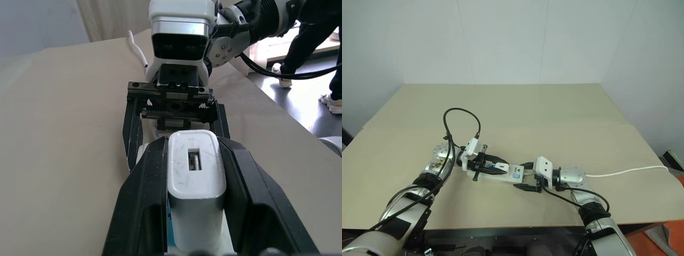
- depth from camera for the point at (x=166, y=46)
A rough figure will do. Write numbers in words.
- fifteen centimetres
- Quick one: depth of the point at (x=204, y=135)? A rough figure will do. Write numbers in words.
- nine centimetres
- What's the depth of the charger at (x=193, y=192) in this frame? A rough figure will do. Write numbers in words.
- seven centimetres
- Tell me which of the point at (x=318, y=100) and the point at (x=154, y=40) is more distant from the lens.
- the point at (x=318, y=100)
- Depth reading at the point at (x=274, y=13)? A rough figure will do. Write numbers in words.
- twenty-four centimetres
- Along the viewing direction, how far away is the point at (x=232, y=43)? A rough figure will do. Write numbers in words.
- twenty-four centimetres
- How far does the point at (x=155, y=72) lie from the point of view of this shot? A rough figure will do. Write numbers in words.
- nineteen centimetres
